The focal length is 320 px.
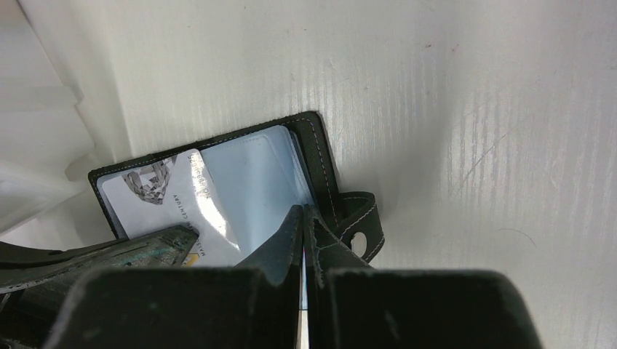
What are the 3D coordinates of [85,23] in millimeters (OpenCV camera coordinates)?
(-123, -85, 174)

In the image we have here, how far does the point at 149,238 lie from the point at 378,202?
0.12 m

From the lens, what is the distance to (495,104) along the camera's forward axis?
119 millimetres

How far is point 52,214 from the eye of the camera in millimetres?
234

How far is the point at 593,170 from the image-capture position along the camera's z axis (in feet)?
0.37

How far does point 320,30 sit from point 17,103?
0.16m

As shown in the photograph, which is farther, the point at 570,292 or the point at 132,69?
the point at 132,69

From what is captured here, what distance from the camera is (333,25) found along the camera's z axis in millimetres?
130

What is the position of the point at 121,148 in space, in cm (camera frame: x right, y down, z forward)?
(-11.3, -1.6, 19.0)

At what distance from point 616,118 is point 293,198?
126 millimetres

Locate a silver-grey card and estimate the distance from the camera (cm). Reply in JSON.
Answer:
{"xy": [160, 193], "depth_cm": 16.9}

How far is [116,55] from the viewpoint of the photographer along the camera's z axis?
6.80 inches

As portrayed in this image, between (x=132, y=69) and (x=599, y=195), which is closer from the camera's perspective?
(x=599, y=195)

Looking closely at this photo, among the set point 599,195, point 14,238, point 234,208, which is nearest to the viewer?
point 599,195

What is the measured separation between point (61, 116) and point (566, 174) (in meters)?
0.25

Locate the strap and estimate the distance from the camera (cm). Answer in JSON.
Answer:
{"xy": [360, 218], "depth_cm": 13.8}

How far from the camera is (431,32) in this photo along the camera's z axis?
0.391 feet

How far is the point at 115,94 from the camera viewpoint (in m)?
0.18

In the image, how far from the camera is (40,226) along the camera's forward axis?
244mm
